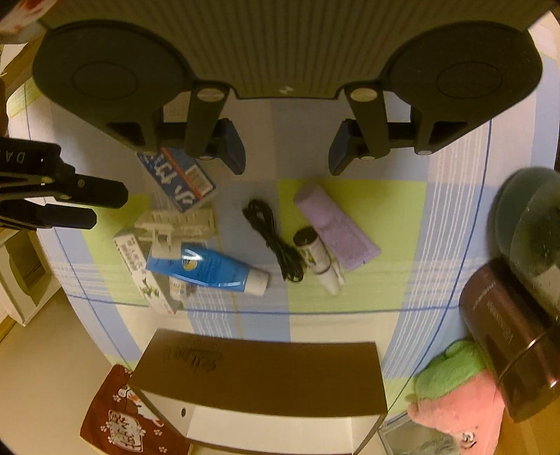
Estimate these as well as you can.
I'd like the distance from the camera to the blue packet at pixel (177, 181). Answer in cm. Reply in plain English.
The blue packet at pixel (177, 181) has a depth from the camera of 21.8 cm.
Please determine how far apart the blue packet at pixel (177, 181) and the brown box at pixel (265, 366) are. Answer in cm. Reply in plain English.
As the crow flies, the blue packet at pixel (177, 181) to the brown box at pixel (265, 366) is 25.0 cm.
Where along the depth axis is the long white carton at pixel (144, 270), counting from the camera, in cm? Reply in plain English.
Measured from the camera, the long white carton at pixel (144, 270) is 28.2 cm away.
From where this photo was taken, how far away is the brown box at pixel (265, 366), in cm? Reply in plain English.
The camera sees the brown box at pixel (265, 366) at a depth of 30.9 cm.
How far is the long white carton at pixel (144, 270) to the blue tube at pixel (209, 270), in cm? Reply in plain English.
The real-world distance between the long white carton at pixel (144, 270) and the blue tube at pixel (209, 270) is approximately 8.7 cm.
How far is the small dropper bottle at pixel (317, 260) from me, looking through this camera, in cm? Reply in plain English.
The small dropper bottle at pixel (317, 260) lies at roughly 25.6 cm from the camera.
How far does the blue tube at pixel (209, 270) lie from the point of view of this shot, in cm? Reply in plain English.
The blue tube at pixel (209, 270) has a depth from the camera of 27.9 cm.
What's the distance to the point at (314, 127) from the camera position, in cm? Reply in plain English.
The point at (314, 127) lies at roughly 21.7 cm from the camera.
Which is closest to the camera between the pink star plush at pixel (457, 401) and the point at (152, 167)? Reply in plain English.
The pink star plush at pixel (457, 401) and the point at (152, 167) differ in depth, and the closer of them is the point at (152, 167).
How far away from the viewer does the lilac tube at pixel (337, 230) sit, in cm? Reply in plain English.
Relative to the camera, the lilac tube at pixel (337, 230) sits at a depth of 23.9 cm.
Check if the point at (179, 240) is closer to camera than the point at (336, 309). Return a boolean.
true
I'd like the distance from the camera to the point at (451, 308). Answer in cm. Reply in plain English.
Relative to the camera, the point at (451, 308) sits at a depth of 30.1 cm.
